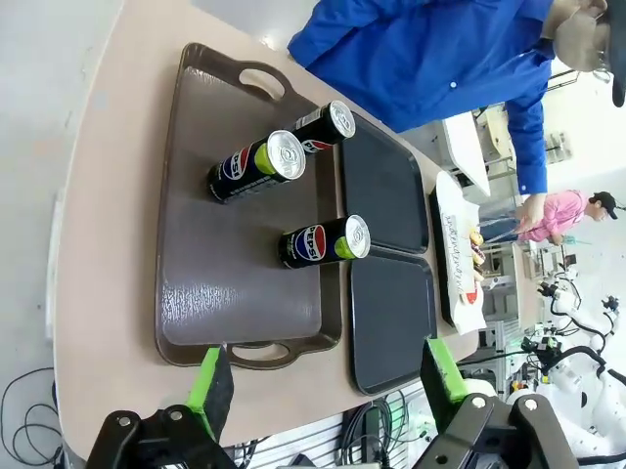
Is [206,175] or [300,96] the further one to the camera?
[300,96]

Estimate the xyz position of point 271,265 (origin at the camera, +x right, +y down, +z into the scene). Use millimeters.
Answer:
(-64, 17, 459)

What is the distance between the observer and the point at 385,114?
772 mm

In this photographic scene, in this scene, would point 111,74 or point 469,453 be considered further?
point 111,74

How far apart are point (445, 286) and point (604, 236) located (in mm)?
2832

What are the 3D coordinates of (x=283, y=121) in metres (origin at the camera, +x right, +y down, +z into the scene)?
(-0.056, -0.201, 0.515)

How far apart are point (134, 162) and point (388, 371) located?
1.841 ft

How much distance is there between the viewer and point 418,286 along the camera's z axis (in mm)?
788

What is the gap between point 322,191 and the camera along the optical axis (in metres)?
0.55

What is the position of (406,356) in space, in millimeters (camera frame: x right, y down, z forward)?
(182, 218, 707)

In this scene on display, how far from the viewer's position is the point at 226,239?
411mm

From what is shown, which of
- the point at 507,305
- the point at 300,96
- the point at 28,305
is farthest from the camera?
the point at 507,305

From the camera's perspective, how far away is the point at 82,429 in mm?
250

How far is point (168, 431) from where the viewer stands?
0.277ft

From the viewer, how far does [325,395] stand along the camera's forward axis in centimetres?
50.8

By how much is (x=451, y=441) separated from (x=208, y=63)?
0.48m

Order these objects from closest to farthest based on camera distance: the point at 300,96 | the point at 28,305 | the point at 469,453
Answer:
the point at 469,453 → the point at 300,96 → the point at 28,305

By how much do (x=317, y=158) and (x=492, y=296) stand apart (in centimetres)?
232.3

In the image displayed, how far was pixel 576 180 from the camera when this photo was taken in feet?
8.58

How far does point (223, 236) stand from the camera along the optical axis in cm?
40.8

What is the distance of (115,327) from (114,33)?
0.34 metres

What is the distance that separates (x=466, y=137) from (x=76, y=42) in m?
1.74

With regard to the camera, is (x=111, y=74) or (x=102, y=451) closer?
(x=102, y=451)
